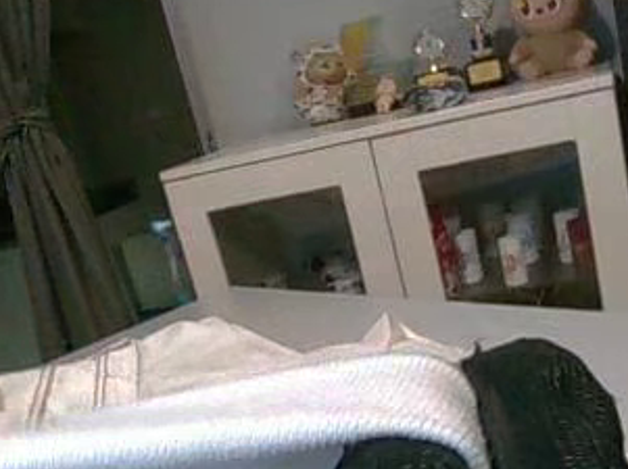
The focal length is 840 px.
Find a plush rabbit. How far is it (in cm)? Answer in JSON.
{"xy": [547, 5], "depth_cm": 150.1}
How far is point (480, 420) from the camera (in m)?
0.083
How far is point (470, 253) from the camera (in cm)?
142.3
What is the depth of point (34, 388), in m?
0.690
